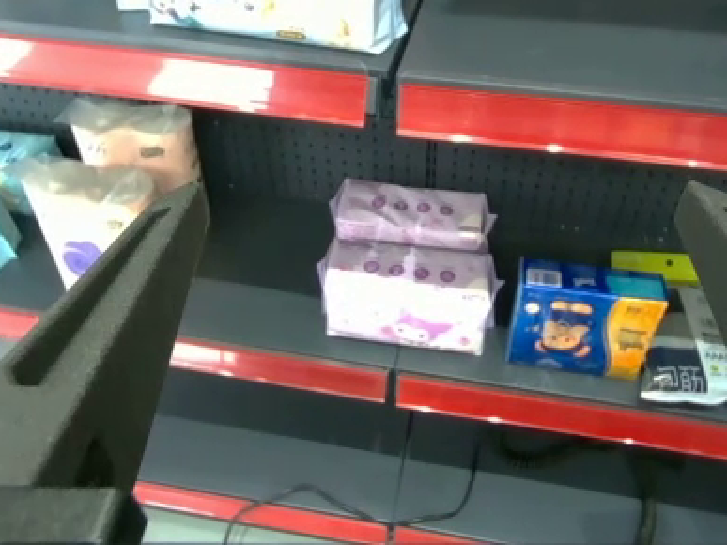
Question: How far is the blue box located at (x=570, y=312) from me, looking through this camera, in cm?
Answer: 69.1 cm.

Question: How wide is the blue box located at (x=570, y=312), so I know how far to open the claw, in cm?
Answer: About 16.3 cm.

